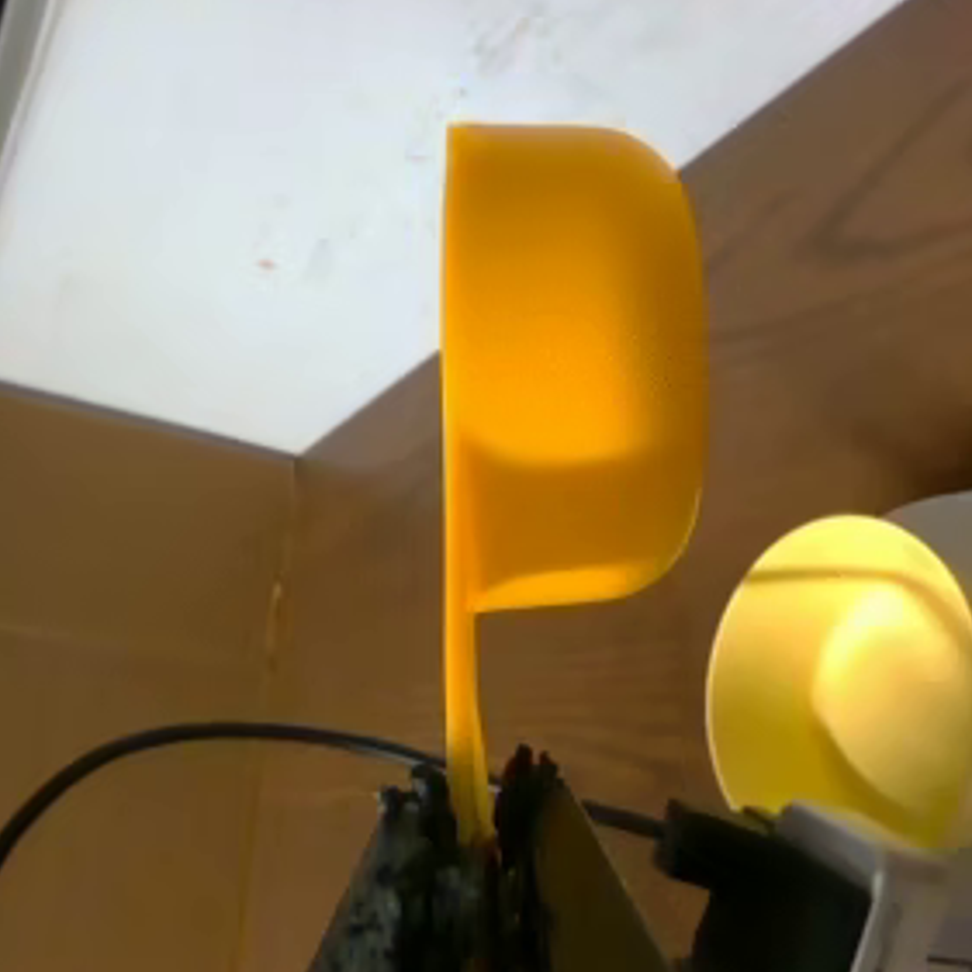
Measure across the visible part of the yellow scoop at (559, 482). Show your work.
True span ≈ 2.5 cm
Endpoints: (447, 482), (700, 482)
Span in the image = 700 - 447 = 253 px
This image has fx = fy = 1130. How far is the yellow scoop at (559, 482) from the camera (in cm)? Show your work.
Depth = focal length * true span / span in the image = 1130 * 2.5 / 253 = 11.2 cm
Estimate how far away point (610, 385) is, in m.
0.112
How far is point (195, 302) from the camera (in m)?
0.870
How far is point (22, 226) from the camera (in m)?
0.787
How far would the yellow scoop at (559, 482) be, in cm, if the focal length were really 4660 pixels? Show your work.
Depth = focal length * true span / span in the image = 4660 * 2.5 / 253 = 46.0 cm
